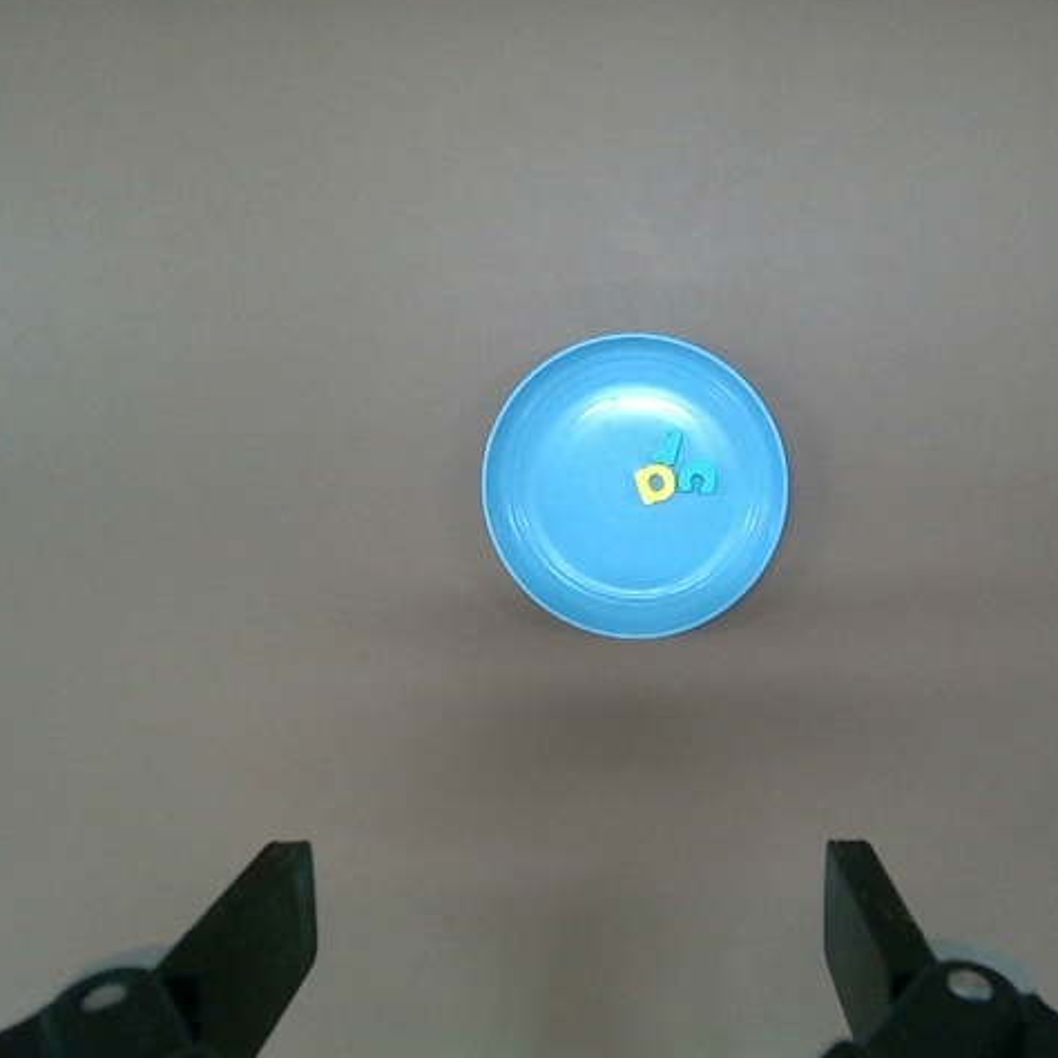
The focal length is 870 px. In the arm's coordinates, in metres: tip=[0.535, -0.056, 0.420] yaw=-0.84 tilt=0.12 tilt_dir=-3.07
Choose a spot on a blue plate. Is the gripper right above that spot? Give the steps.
Blue plate: pixel (632, 467)
Spot straight below the gripper: (658, 511)
Gap right in the picture ≈ -0.016 m
Gap up in the picture ≈ 0.030 m
Picture right, in the arm's axes = (cos(yaw), sin(yaw)) = (cos(-0.84), sin(-0.84)) = (0.667, -0.745)
Picture up, in the arm's axes = (-sin(yaw), cos(yaw)) = (0.745, 0.667)
Move = gap right · picture right + gap up · picture up = -0.016 · (0.667, -0.745) + 0.030 · (0.745, 0.667) = (0.012, 0.032) m
New position = tip + move = (0.535, -0.056) + (0.012, 0.032) = (0.547, -0.024) m
Distance to move = √(0.012² + 0.032²) = 0.034 m
Lined up (within 0.02 m)? 0.034 ≥ 0.02, so no
